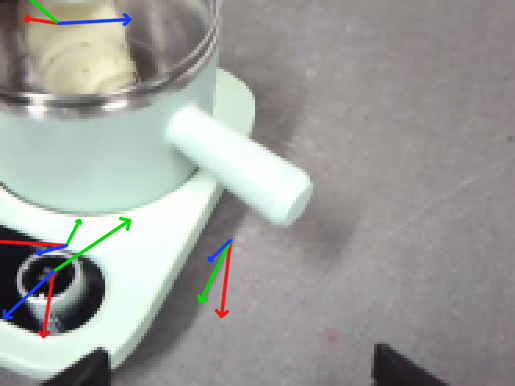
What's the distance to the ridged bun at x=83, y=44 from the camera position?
About 29.3 cm.
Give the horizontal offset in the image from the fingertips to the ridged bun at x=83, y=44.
Left: 8.9 cm.
